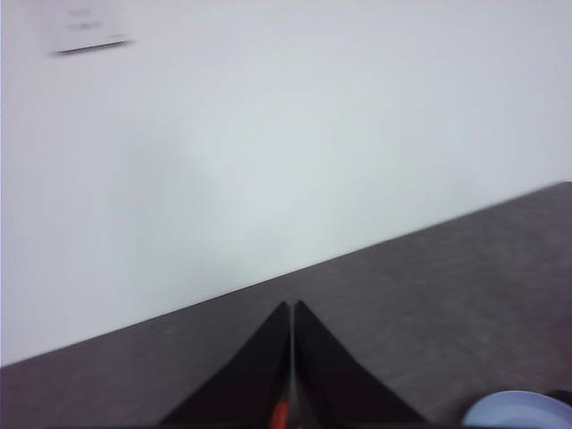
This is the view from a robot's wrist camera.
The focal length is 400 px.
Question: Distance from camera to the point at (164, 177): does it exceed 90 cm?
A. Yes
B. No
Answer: B. No

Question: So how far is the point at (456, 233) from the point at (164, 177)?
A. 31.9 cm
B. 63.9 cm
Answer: B. 63.9 cm

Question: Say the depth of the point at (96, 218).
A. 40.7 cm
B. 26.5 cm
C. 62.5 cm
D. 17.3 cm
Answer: C. 62.5 cm

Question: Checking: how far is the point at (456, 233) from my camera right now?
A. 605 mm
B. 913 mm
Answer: B. 913 mm

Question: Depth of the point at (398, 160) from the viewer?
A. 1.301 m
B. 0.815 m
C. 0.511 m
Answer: B. 0.815 m

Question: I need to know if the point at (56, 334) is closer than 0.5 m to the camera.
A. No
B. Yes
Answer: A. No

